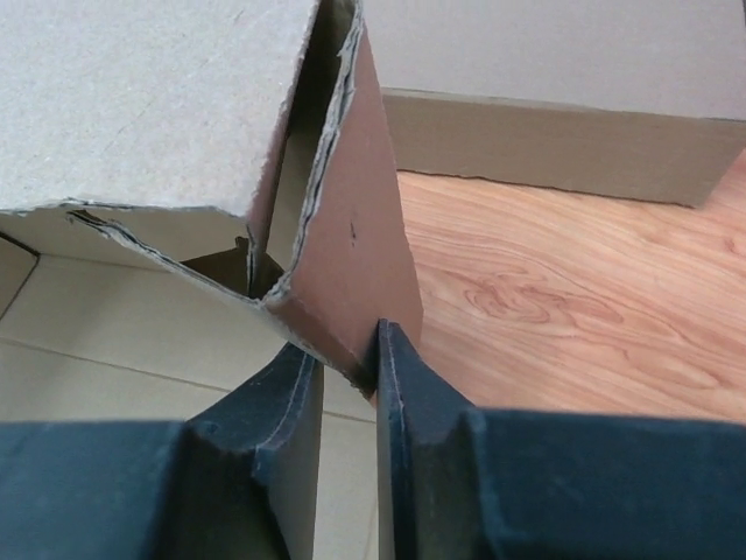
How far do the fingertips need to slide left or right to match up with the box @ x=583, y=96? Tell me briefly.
Something like 12 cm to the right.
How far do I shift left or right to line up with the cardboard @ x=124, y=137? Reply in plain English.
3 cm to the left to line up with the cardboard @ x=124, y=137.
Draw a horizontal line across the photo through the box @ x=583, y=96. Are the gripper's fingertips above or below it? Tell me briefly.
In the photo, the gripper's fingertips are below the box @ x=583, y=96.
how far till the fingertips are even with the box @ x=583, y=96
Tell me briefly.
15 cm.
